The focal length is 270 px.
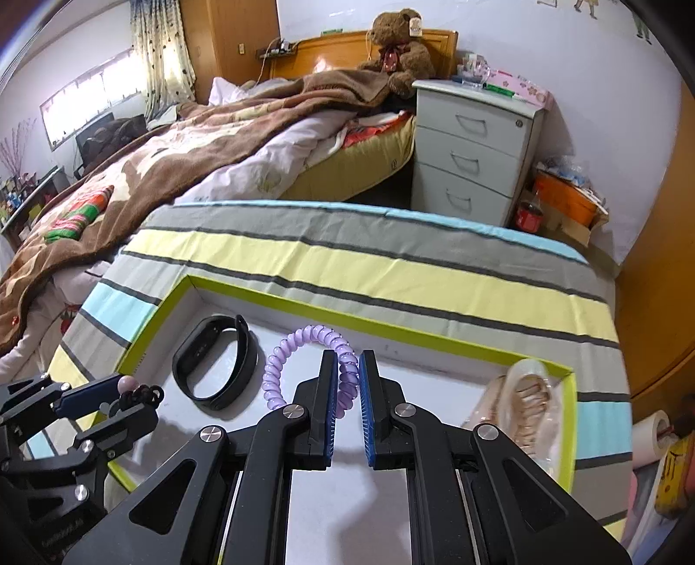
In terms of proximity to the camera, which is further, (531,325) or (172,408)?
(531,325)

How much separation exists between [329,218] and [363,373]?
194 mm

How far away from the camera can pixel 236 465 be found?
2.46 inches

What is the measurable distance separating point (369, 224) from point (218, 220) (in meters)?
0.175

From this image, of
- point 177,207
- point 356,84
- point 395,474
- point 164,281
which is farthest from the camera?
point 356,84

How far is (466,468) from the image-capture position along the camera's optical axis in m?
0.060

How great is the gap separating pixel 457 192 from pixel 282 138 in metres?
0.602

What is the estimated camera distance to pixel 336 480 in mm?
117

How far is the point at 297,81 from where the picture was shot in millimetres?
896

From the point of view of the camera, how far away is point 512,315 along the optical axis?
177 millimetres

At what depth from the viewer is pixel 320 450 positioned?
6.5 cm

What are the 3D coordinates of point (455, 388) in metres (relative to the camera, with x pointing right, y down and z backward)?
(0.066, 0.058, -0.144)

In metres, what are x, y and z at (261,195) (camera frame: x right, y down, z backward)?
(-0.180, -0.206, -0.526)

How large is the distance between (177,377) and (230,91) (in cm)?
191.2

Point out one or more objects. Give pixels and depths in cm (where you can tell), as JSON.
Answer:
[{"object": "curtained window", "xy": [87, 100]}, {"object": "bed", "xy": [209, 144], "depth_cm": 69.6}, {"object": "grey nightstand", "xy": [474, 148], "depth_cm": 67.5}]

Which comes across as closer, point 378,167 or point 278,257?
point 278,257

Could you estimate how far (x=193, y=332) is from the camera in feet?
0.524

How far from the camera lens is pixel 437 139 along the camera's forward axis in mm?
745
